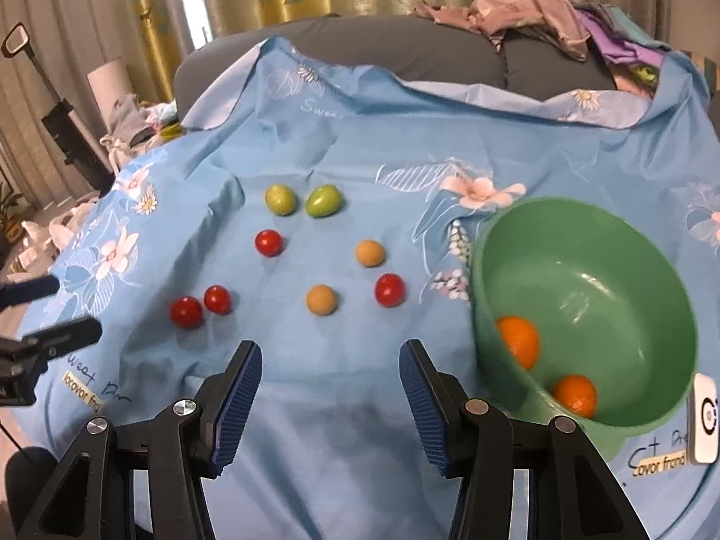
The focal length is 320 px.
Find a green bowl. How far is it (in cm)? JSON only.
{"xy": [592, 307], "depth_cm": 21.9}
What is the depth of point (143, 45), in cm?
88.2
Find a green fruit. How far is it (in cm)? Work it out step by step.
Position in the image: (324, 201)
Edge pixels: (306, 210), (340, 193)
Size in pixels = sqrt((340 - 306)^2 + (210 - 193)^2) = 38 px
True size ≈ 4.3 cm
Depth = focal length * true size / size in pixels = 320 * 4.3 / 38 = 36.2 cm
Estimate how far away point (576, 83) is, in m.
0.418
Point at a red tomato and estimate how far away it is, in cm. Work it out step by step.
Position in the image: (390, 291)
Edge pixels: (390, 273), (390, 307)
Size in pixels = 307 - 273 = 34 px
True size ≈ 2.9 cm
Depth = focal length * true size / size in pixels = 320 * 2.9 / 34 = 27.3 cm
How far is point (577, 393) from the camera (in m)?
0.149
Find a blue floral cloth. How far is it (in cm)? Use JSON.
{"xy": [330, 487], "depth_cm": 16.8}
